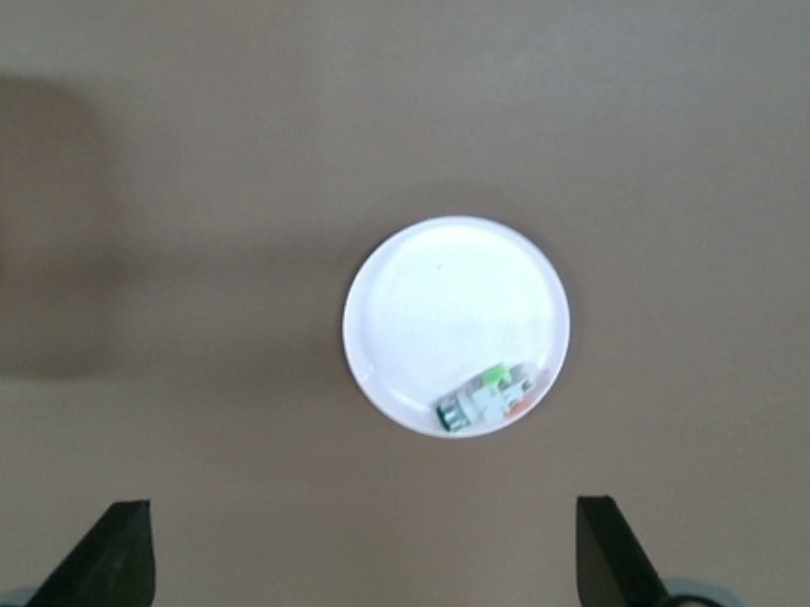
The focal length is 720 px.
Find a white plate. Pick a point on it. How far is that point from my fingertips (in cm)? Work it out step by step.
Where the fingertips would meet: at (364, 513), depth ≈ 16.4 cm
White plate: at (455, 298), depth ≈ 60.2 cm
Ahead = object depth - fingertip depth = 60.2 - 16.4 = 43.8 cm
Right of the fingertips ≈ 4.7 cm
Down from the fingertips ≈ -2.0 cm
Straight-line distance = √(ahead² + right² + down²) = √(43.8² + 4.7² + (-2.0)²) = 44.1 cm
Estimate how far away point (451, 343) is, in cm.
60.7
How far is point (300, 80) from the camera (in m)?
0.580
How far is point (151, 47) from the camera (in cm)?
57.8
